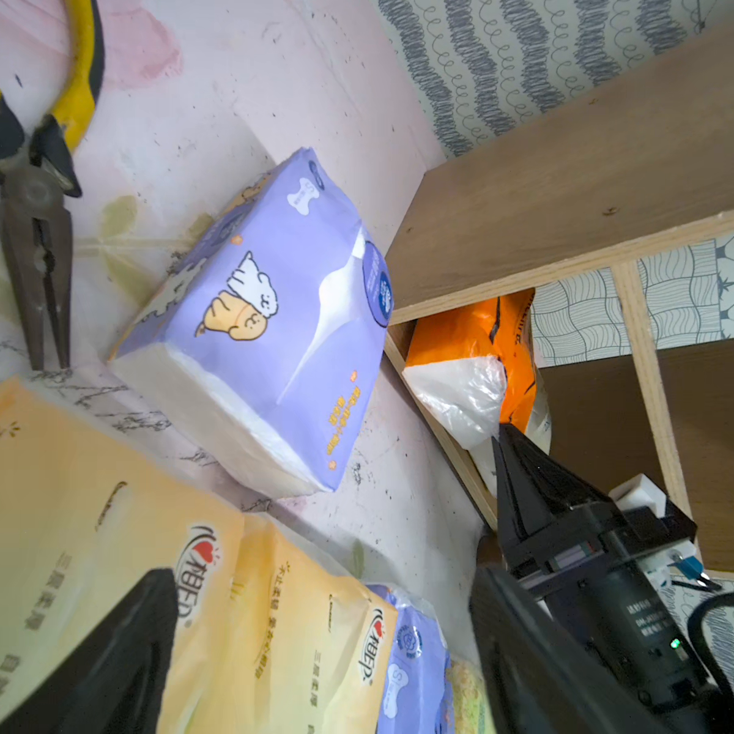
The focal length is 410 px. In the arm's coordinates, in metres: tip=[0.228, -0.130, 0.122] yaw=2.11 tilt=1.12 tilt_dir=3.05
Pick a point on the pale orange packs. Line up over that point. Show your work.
Pale orange packs: pixel (30, 540)
Spot straight below the gripper: (182, 570)
Offset right in the image ≈ -0.043 m
Offset up in the image ≈ 0.010 m
Image right, in the arm's axes = (cos(yaw), sin(yaw)) = (cos(2.11), sin(2.11)) = (-0.513, 0.858)
Image up, in the arm's axes = (-sin(yaw), cos(yaw)) = (-0.858, -0.513)
Move = offset right × image right + offset up × image up = -0.043 × (-0.513, 0.858) + 0.010 × (-0.858, -0.513) = (0.013, -0.042) m
Target = tip + move = (0.228, -0.130) + (0.013, -0.042) = (0.241, -0.172) m
Length of the move = √(0.013² + (-0.042)²) = 0.044 m
Lined up to begin with (within 0.02 m)? 0.044 ≥ 0.02, so no
